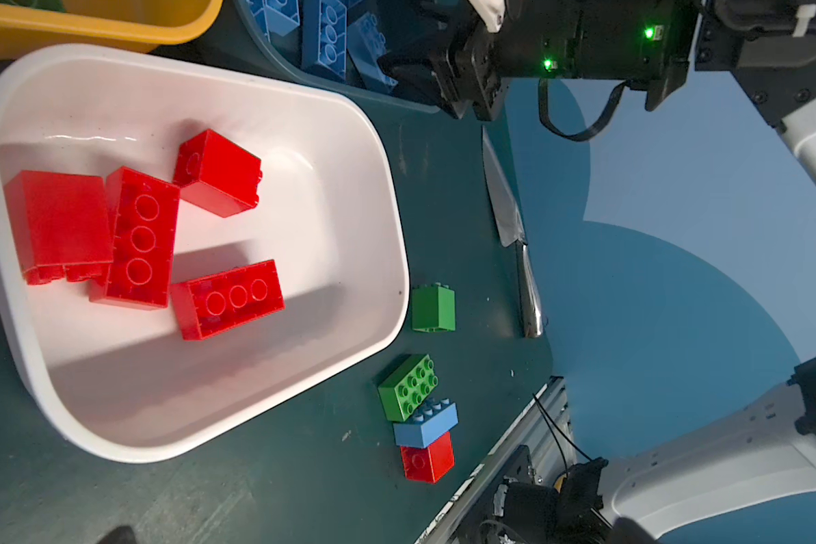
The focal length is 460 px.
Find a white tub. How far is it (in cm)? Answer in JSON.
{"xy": [137, 393], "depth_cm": 24.3}
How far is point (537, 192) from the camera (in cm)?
75.5
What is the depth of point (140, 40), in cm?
20.2
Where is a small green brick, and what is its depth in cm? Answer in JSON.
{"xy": [411, 381], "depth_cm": 41.3}
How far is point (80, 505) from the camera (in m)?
0.221
